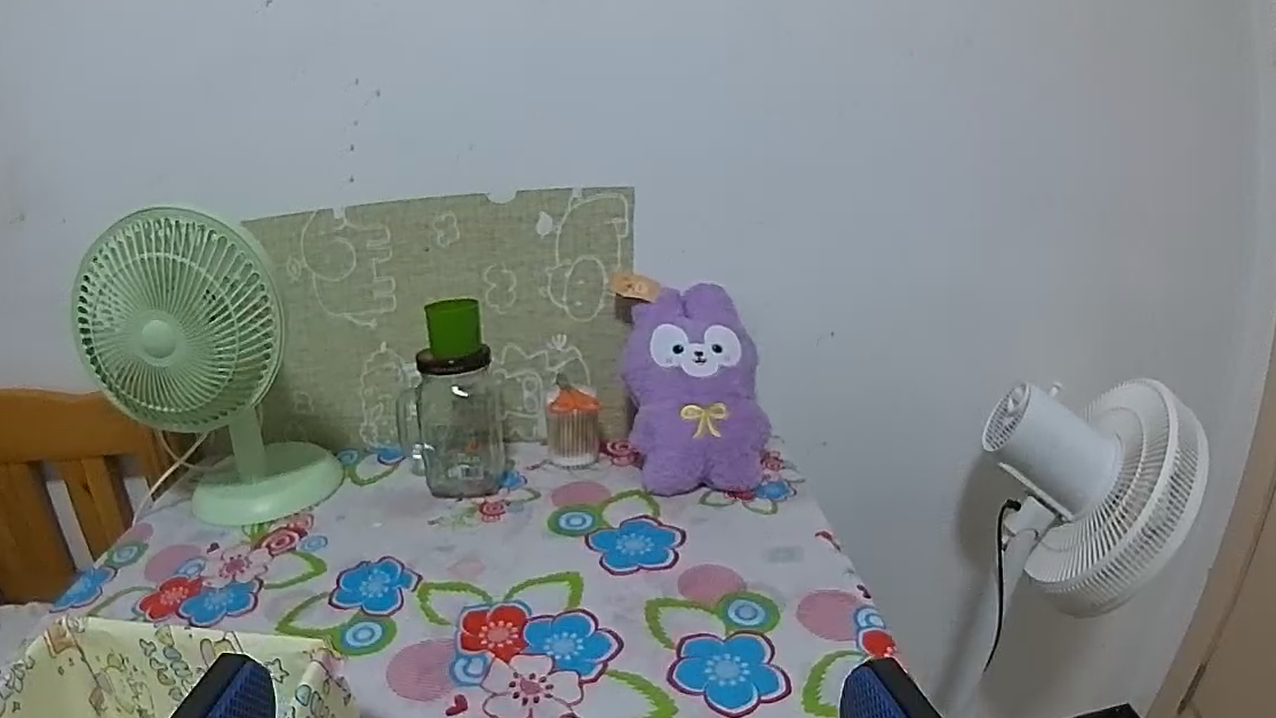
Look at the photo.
To slide the white floor fan toward the centre of the photo, which side of it should you push on, right or left?
Right.
To crop the white floor fan out of this picture while leaving the purple plush bunny in, which edge, right or left, should the crop come from?
Right.
